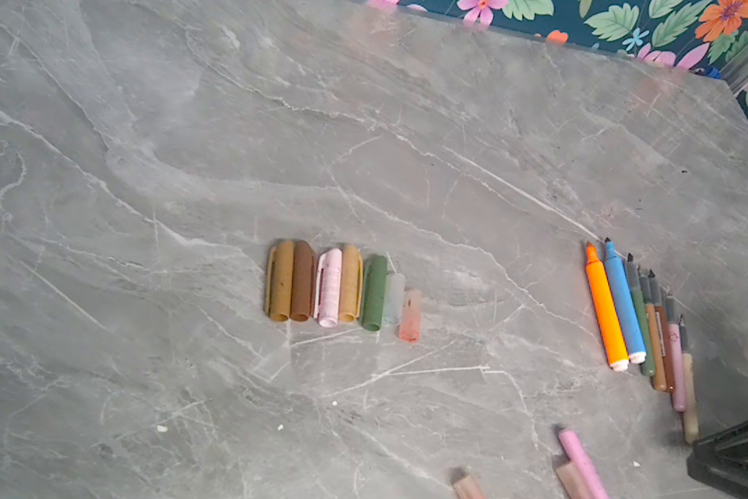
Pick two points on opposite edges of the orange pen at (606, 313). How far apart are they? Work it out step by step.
True span ≈ 11.8 cm
Edges: (590, 245), (620, 370)
Span in pixels = √((620 − 590)² + (370 − 245)²) = 129 px
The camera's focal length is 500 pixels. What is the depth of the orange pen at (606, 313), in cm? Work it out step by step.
Distance from the camera = focal length × true span ÷ span in pixels = 500 × 11.8 ÷ 129 = 45.7 cm
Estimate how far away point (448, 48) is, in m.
0.552
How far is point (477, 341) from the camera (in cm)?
40.3
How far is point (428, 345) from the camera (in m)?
0.385
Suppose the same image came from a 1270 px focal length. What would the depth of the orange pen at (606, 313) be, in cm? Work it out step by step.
Distance from the camera = focal length × true span ÷ span in pixels = 1270 × 11.8 ÷ 129 = 116.2 cm
